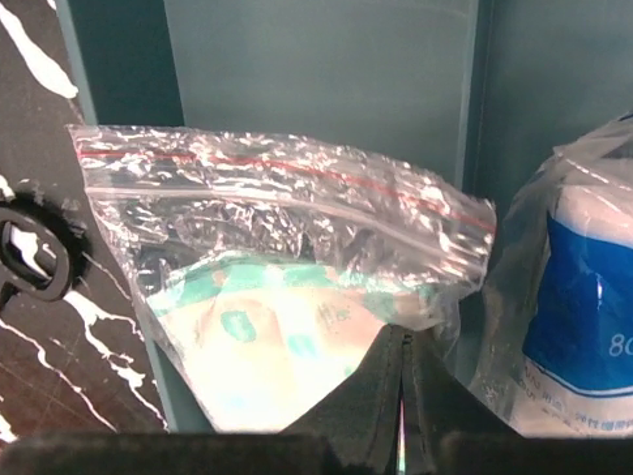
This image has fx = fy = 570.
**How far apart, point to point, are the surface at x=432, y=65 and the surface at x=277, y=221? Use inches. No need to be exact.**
2 inches

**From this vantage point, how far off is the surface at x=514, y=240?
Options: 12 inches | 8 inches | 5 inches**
5 inches

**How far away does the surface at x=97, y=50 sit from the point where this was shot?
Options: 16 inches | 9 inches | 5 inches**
5 inches

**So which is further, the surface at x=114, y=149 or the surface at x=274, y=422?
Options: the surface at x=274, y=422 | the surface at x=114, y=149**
the surface at x=274, y=422

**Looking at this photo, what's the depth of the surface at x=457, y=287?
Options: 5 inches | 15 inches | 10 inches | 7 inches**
5 inches

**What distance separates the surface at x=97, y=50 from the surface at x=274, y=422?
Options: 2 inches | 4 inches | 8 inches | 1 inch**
4 inches

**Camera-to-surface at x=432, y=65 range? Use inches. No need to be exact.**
5 inches

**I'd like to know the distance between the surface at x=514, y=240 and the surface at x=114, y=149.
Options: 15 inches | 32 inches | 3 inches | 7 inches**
3 inches

